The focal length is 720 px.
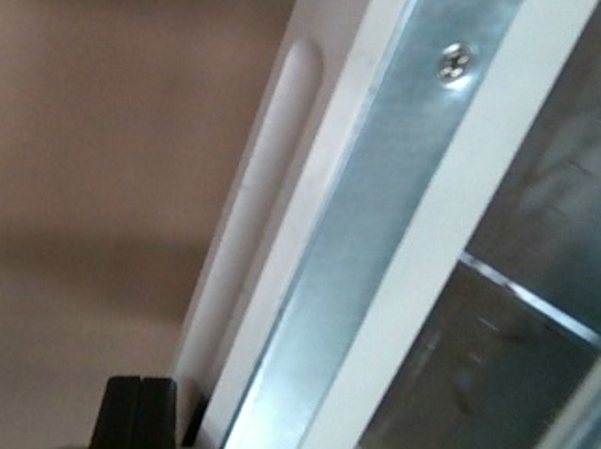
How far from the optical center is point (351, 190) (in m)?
0.110

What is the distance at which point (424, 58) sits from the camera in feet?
0.334

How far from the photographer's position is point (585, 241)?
8.97 inches

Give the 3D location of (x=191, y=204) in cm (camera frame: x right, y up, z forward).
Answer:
(-3.2, 0.6, 20.5)

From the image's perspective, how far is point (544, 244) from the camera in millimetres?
231

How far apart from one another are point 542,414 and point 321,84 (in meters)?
0.168

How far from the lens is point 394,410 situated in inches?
10.56

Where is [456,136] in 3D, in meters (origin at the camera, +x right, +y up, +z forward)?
(0.023, 0.013, 0.112)

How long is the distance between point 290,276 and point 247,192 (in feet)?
0.111

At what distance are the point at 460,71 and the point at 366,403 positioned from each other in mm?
66

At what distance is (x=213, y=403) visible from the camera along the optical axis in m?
0.133

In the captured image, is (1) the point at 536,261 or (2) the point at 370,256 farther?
(1) the point at 536,261

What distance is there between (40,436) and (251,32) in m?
0.156

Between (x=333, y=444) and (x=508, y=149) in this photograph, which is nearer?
(x=508, y=149)

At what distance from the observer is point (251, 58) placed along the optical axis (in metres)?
0.185

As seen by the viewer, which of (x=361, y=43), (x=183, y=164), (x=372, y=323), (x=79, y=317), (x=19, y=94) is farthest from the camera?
(x=79, y=317)

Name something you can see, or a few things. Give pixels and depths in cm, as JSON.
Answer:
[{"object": "bar handle", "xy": [267, 179], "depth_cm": 14.2}]

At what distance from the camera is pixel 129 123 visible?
0.608ft
